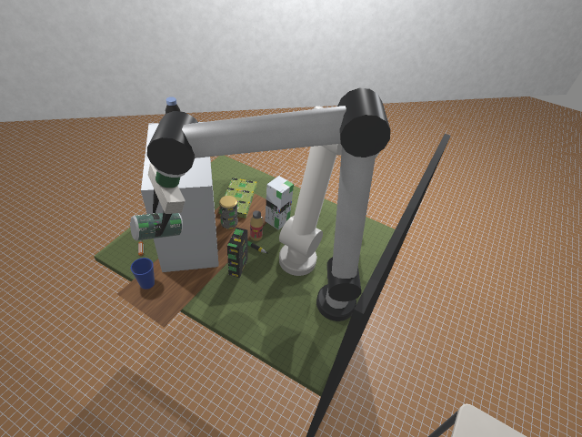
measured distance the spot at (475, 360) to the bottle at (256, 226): 1.58 metres
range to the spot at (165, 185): 0.91 metres
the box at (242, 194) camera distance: 1.60 metres
